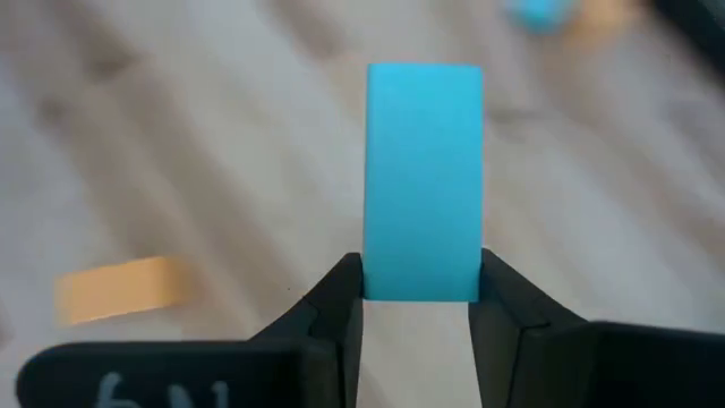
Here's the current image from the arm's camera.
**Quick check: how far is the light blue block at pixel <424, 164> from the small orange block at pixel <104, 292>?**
21.6 centimetres

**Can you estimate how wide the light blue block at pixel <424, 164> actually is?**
2.8 centimetres

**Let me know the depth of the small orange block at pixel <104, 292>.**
21.2 centimetres

